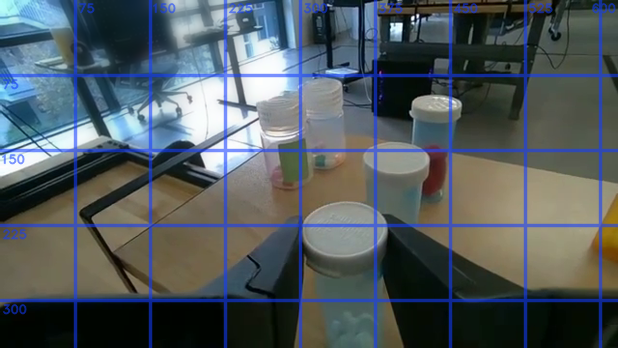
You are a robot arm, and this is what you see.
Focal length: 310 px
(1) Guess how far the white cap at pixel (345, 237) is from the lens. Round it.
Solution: 0.1 m.
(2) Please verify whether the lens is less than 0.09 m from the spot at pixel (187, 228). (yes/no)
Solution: No.
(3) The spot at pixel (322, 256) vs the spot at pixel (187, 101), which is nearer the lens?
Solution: The spot at pixel (322, 256).
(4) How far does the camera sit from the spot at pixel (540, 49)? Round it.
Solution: 3.8 m.
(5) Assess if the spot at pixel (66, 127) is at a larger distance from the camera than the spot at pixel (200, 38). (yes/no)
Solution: Yes.
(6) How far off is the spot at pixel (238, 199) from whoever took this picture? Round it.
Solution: 0.2 m.
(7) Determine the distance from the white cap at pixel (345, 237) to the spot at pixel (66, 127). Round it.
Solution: 4.0 m.
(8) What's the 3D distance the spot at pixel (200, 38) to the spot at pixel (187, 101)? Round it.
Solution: 1.2 m.
